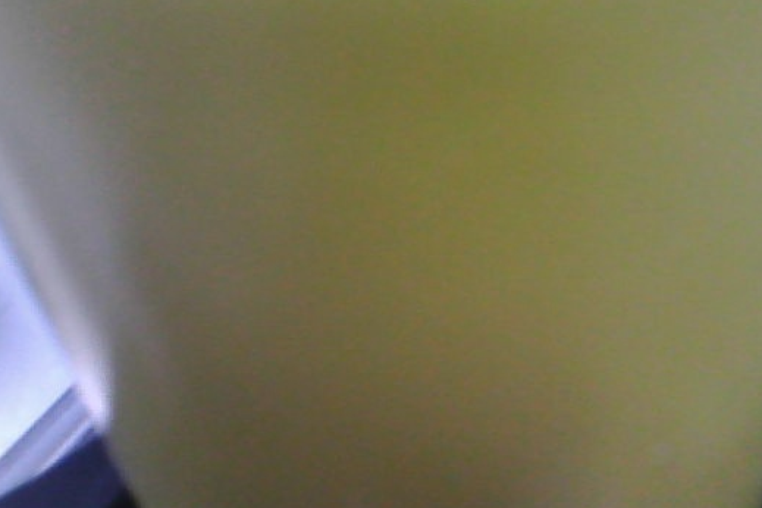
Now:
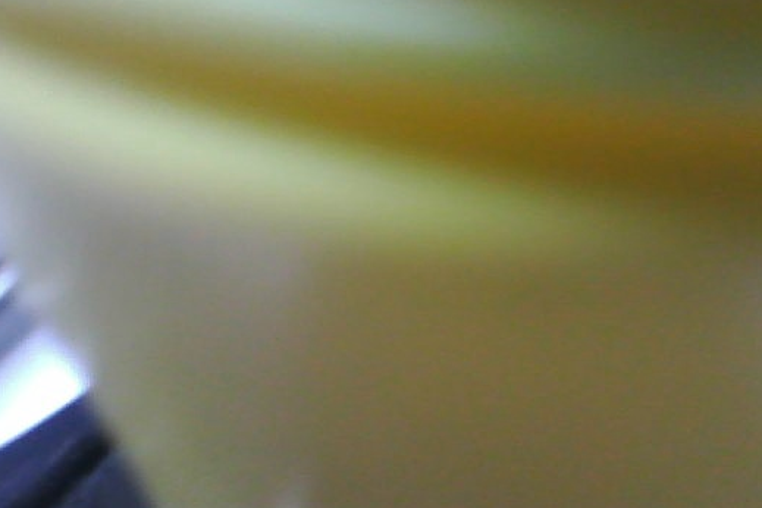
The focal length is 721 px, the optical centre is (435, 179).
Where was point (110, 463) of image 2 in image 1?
on the gripper
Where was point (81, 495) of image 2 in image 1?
on the gripper
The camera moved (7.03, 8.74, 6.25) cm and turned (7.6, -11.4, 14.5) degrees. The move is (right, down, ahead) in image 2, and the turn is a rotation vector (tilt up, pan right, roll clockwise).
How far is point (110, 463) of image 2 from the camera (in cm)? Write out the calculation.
Match in image 1: it moves with the camera, so can't triangulate
Depth ≈ 8.5 cm
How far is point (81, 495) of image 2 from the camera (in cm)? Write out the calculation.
Match in image 1: it moves with the camera, so can't triangulate
Depth ≈ 7.8 cm
